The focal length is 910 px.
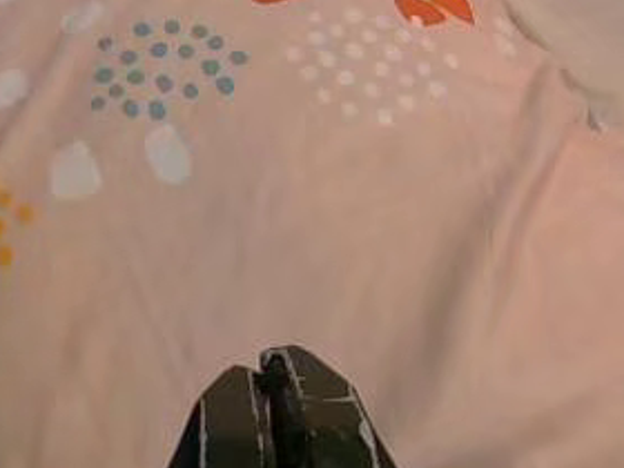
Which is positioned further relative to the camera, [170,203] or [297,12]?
[297,12]

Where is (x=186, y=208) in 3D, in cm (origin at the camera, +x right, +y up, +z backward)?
(-4.5, 0.9, -31.8)

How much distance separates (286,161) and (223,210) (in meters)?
0.030

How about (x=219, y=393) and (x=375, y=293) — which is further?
(x=375, y=293)

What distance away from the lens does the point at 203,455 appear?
3.27 inches

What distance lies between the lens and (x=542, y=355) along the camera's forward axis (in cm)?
30.0

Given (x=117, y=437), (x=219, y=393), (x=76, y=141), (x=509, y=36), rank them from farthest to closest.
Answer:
(x=509, y=36) → (x=76, y=141) → (x=117, y=437) → (x=219, y=393)

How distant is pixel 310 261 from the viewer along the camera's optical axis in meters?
0.308

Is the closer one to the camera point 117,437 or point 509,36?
point 117,437

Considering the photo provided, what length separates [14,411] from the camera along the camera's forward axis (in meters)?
0.287

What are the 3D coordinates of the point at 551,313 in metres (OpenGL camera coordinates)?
(0.078, -0.026, -0.309)

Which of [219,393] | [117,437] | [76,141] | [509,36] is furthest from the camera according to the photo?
[509,36]

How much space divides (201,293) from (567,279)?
124mm

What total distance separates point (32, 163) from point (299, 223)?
0.102 meters

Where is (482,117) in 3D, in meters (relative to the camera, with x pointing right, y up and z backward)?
(0.063, 0.043, -0.353)

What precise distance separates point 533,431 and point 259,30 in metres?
0.183

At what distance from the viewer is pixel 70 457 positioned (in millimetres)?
280

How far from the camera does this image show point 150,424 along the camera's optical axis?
0.283m

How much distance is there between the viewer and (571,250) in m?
0.326

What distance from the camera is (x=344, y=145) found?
33.3 centimetres

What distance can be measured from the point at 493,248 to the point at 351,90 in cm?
8.1

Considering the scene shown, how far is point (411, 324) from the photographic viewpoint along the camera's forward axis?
29.9cm
